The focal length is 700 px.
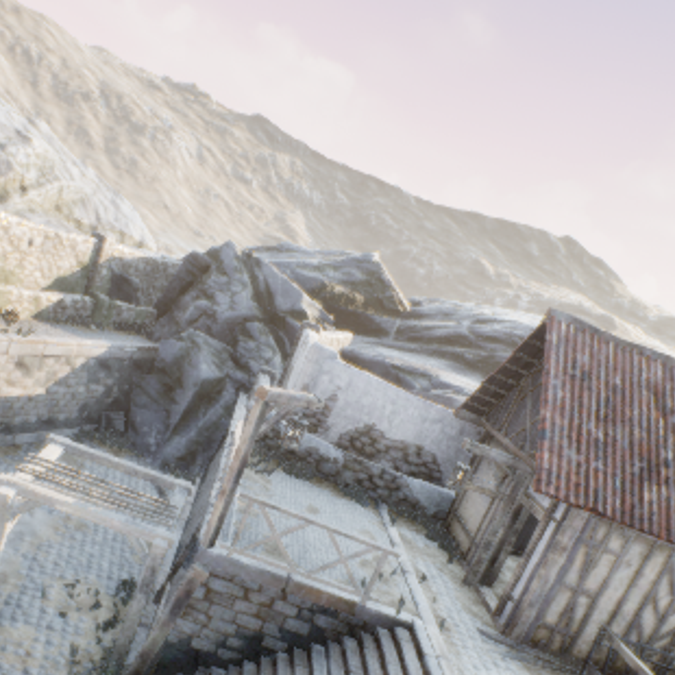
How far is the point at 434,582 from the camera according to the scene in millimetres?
14246

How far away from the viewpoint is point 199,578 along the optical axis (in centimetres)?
1129

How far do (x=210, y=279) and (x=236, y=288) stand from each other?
1.09m

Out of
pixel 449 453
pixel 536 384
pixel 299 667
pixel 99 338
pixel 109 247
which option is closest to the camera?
pixel 299 667

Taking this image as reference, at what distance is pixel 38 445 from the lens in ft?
70.1

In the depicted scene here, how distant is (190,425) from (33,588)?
1087cm

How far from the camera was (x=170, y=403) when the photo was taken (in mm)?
24965

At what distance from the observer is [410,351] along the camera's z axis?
31.9 metres

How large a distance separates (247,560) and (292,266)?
22.6m

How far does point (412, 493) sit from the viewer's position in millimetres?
18250

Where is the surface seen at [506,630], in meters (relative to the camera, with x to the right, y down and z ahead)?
(3.22, 5.65, 12.92)

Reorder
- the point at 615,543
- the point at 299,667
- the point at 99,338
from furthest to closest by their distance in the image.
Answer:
the point at 99,338, the point at 615,543, the point at 299,667

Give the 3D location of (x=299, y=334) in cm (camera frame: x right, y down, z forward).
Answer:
(-142, 2, 2474)

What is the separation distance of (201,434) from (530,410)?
12753mm

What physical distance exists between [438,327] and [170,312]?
1244 centimetres

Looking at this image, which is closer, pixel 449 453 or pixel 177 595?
pixel 177 595

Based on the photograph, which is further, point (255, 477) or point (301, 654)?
point (255, 477)

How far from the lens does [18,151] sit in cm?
3055

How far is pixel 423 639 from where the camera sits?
11.4 meters

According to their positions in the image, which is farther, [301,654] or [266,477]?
[266,477]

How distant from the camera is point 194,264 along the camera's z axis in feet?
97.5

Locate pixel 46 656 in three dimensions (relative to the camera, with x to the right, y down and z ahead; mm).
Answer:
(-5420, 5922, 11827)

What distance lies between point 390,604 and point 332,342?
16278 millimetres
